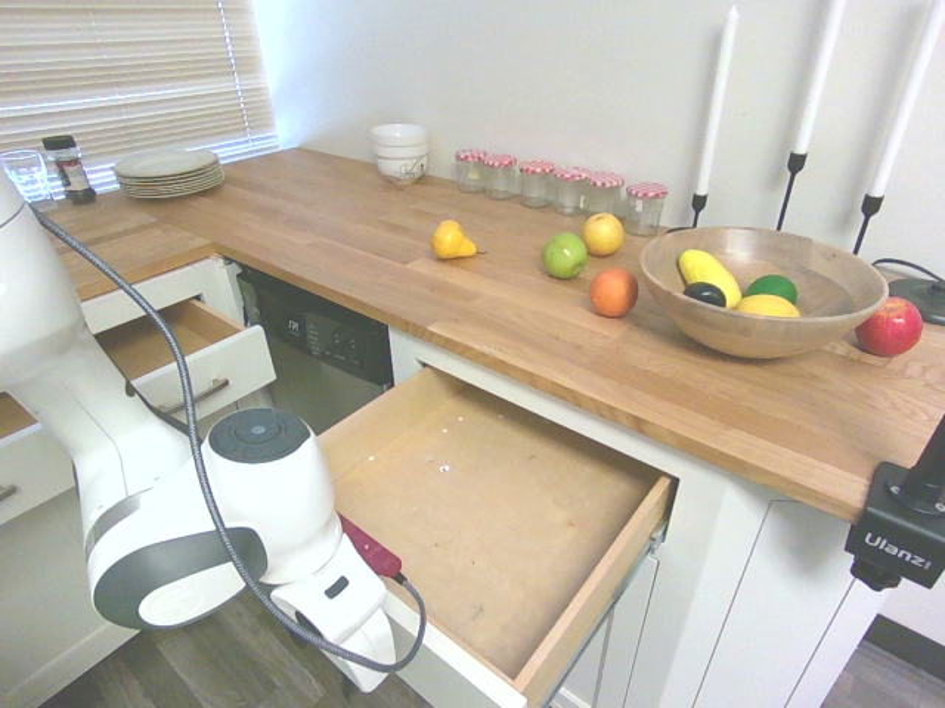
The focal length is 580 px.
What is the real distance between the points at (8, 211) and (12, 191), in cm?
1.5
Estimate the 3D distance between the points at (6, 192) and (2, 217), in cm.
1.5
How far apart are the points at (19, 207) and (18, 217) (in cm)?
0.7
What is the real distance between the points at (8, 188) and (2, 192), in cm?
0.7
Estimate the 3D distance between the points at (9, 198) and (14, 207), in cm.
0.4
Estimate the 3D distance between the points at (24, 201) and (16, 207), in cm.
1.2
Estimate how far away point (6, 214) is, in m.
0.262
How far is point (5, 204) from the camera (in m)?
0.263
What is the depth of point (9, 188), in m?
0.270
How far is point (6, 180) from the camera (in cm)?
27.0
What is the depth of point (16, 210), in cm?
27.0
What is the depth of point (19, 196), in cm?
27.7
